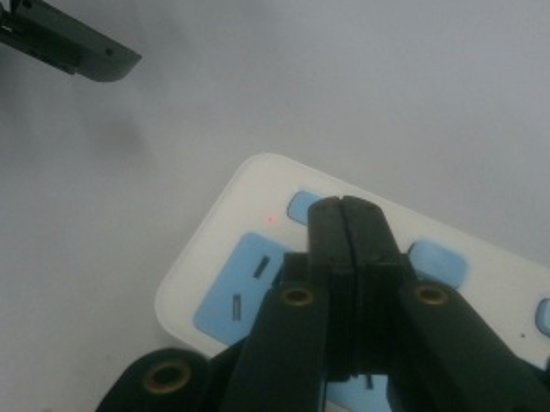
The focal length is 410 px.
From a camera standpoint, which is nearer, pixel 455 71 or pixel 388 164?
pixel 388 164

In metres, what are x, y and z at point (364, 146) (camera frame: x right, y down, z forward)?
(0.040, -0.026, 0.177)

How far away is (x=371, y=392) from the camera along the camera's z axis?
104mm

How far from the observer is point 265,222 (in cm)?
13.3

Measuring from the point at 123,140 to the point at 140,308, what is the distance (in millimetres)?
76

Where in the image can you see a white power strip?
(470, 288)

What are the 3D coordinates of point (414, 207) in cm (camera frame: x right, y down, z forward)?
(5.8, 0.1, 16.3)

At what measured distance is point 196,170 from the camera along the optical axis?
0.578 ft

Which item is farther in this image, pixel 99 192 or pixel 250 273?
pixel 99 192

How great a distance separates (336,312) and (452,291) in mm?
22

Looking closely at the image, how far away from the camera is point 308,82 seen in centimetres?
19.4

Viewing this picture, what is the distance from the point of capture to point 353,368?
8.1cm

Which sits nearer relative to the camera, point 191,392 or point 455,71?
point 191,392

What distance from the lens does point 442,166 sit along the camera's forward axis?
0.171 m

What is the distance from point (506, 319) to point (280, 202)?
0.078m

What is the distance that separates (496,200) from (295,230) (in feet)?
0.303

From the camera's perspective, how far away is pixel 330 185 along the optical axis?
0.452 ft

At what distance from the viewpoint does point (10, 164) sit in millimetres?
181
